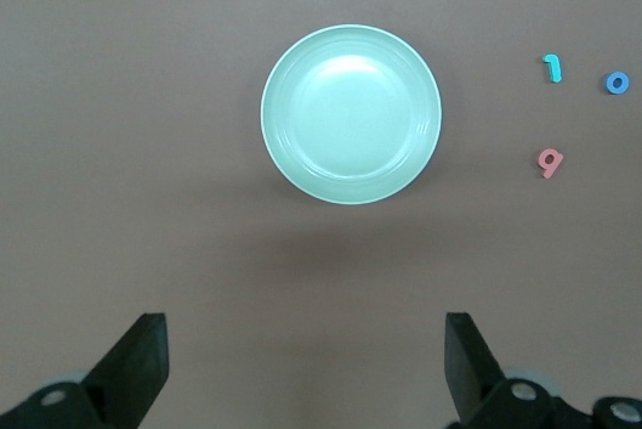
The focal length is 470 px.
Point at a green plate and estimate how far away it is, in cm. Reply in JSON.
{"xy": [351, 103], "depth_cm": 53.3}
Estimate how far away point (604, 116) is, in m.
0.538
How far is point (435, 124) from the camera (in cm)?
51.6
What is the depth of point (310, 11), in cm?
52.3
